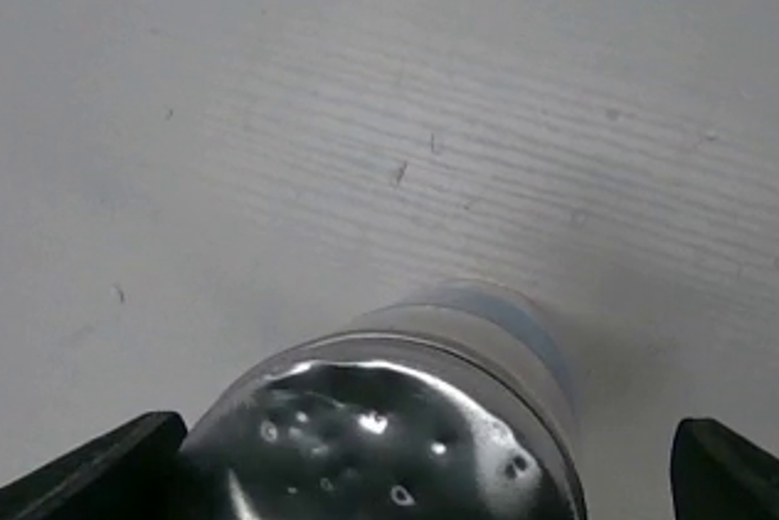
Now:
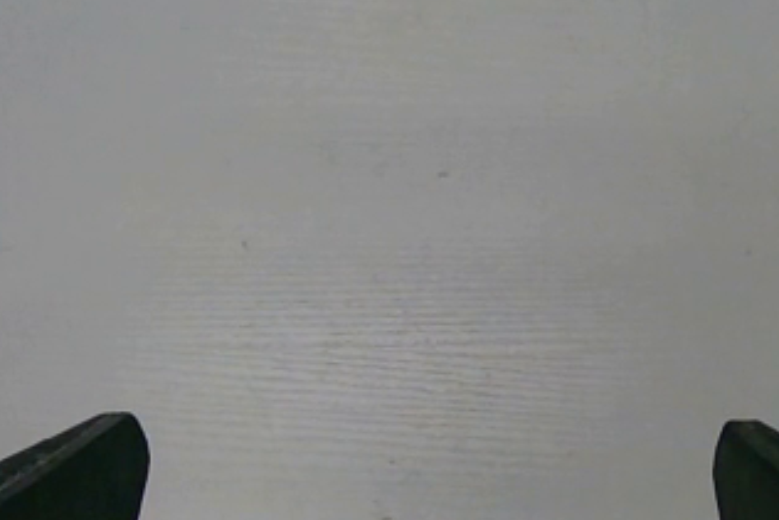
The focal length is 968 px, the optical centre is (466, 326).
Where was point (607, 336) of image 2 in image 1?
out of view
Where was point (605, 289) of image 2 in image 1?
out of view
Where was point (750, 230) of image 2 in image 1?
out of view
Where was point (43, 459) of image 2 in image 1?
on the gripper
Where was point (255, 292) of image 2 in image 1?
out of view
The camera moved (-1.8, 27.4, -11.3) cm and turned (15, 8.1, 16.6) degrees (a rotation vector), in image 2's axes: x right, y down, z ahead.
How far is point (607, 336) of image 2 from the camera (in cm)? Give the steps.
Match in image 1: out of view, so can't triangulate
Depth by eye ≈ 33.6 cm
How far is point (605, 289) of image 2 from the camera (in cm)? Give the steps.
Match in image 1: out of view, so can't triangulate
Depth by eye ≈ 33.9 cm
